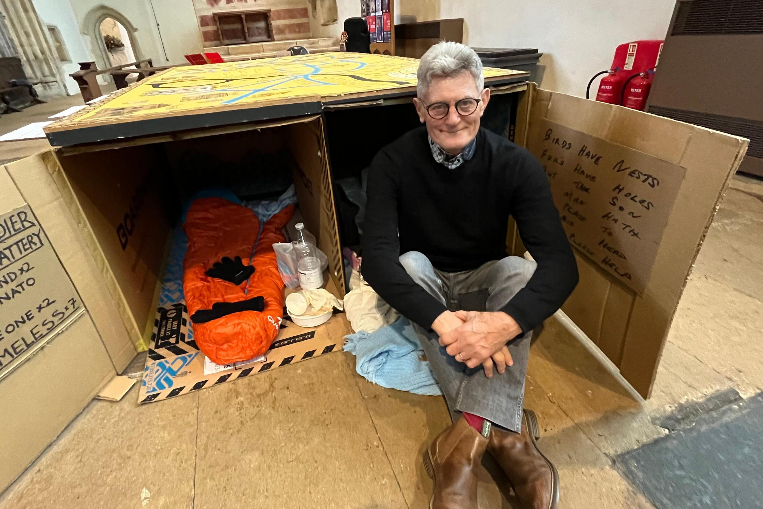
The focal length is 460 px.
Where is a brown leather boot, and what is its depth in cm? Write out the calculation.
Position in the image: (527, 464)
Edges: (510, 431), (548, 508)
Size in the image = √((548 - 510)² + (508 - 431)²) = 86 px
Physical size ≈ 21.8 cm
Depth = focal length · physical size / size in the image = 460 · 21.8 / 86 = 116.6 cm
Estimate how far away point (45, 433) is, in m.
1.375
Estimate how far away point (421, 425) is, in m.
1.369
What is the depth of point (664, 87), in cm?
281.4
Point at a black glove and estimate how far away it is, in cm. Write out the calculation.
Position in the image: (228, 309)
Edges: (190, 318), (264, 301)
Size in the image = √((264 - 190)² + (318 - 301)²) = 76 px
Physical size ≈ 28.8 cm
Depth = focal length · physical size / size in the image = 460 · 28.8 / 76 = 174.3 cm
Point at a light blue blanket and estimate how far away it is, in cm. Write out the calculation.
Position in the image: (393, 359)
Edges: (351, 334), (440, 389)
Size in the image = √((440 - 351)² + (389 - 334)²) = 105 px
Physical size ≈ 35.5 cm
Depth = focal length · physical size / size in the image = 460 · 35.5 / 105 = 155.5 cm
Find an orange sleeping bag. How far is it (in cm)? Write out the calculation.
Position in the image: (205, 290)
Edges: (228, 201), (237, 361)
Size in the image = √((237 - 228)² + (361 - 201)²) = 160 px
Physical size ≈ 69.0 cm
Depth = focal length · physical size / size in the image = 460 · 69.0 / 160 = 198.4 cm
